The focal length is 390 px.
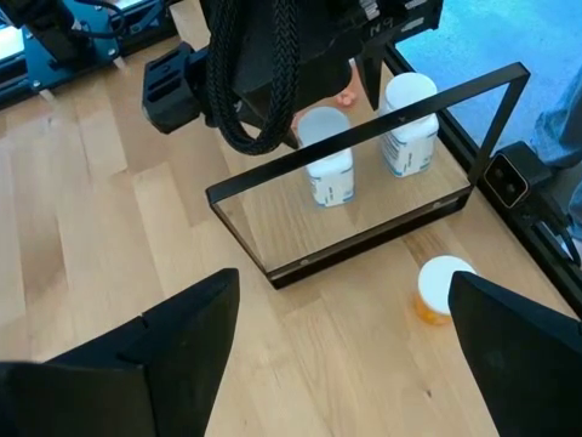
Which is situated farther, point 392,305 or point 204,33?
point 204,33

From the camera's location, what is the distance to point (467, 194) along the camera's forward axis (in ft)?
1.18

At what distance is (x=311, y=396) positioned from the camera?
1.092 ft

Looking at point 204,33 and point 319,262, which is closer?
point 319,262

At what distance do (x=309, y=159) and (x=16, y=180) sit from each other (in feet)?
1.47

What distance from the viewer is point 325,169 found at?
0.31m

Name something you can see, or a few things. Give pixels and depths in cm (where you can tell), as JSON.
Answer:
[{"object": "shelf", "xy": [331, 237], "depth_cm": 34.5}, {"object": "white cap", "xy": [440, 289]}]

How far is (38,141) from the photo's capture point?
0.53 meters

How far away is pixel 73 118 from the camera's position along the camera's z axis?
533 millimetres

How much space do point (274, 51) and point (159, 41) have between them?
0.49 meters

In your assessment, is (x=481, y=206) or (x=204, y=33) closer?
(x=481, y=206)

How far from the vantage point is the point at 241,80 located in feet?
0.55

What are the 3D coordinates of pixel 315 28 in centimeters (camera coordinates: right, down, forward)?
(1.0, -7.4, 15.3)

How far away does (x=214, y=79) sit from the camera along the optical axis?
181 millimetres

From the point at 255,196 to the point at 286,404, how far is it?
0.619 ft

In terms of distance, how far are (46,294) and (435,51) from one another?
1591 millimetres

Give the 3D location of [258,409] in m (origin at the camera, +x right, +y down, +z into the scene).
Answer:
(-0.027, 0.164, 0.336)

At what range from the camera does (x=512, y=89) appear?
0.23 m
